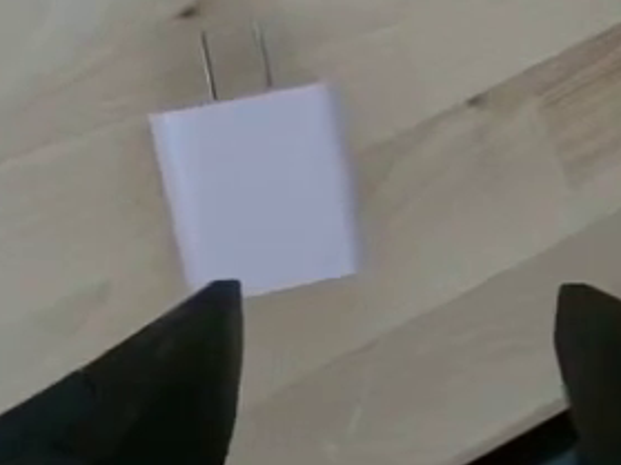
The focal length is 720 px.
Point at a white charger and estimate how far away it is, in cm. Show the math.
Position in the image: (257, 190)
Edges: (161, 177), (343, 140)
Apparent size = sqrt((343 - 161)^2 + (177 - 140)^2) = 186 px
Actual size ≈ 3.9 cm
Depth = focal length * actual size / apparent size = 720 * 3.9 / 186 = 15.1 cm
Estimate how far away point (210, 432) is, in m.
0.09
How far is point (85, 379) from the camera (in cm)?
7.3
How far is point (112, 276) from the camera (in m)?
0.17
